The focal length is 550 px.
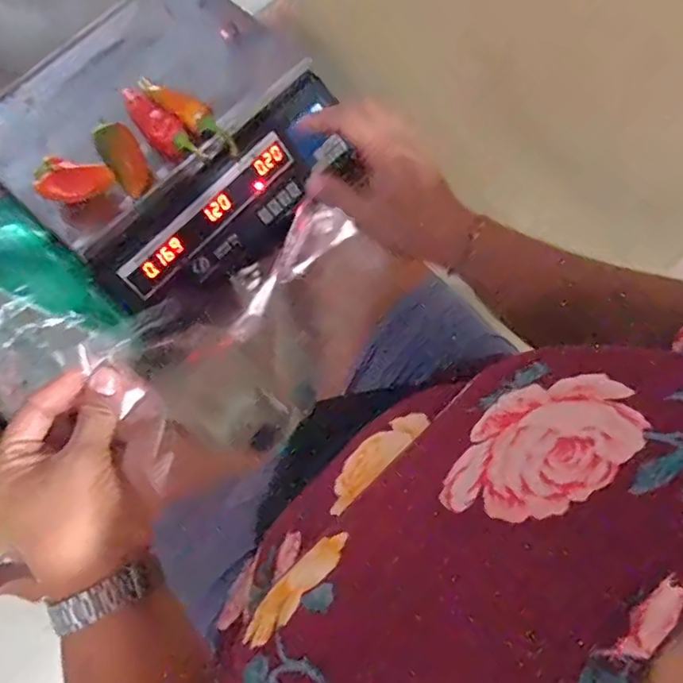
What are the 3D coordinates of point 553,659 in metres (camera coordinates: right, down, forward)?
(0.064, 0.096, 0.165)

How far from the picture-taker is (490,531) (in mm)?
208

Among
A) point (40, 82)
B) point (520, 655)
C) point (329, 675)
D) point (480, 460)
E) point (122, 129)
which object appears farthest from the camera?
point (40, 82)

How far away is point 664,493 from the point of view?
18.7cm

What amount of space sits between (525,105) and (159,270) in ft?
1.411

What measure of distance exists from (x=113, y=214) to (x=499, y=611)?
53.1 centimetres

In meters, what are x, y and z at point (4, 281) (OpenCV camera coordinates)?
(-0.387, -0.069, 0.630)

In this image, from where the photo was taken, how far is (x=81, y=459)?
0.924 feet

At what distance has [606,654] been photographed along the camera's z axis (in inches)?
6.30

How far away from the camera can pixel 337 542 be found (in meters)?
0.246

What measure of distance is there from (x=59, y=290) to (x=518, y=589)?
608mm

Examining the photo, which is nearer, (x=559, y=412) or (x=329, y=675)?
(x=329, y=675)

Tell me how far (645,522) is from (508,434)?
0.205 feet

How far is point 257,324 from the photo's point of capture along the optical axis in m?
0.465

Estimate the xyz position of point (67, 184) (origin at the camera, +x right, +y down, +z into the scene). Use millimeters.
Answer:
(-271, -155, 542)

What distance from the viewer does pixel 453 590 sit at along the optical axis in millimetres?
197

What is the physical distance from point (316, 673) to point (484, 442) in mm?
112

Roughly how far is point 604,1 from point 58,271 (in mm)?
601

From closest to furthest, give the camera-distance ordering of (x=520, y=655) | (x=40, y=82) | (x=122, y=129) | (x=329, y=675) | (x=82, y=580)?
(x=520, y=655)
(x=329, y=675)
(x=82, y=580)
(x=122, y=129)
(x=40, y=82)

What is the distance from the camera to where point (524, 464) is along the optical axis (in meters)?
0.221

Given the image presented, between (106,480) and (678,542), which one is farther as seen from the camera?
(106,480)

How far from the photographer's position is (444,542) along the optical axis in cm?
21.4
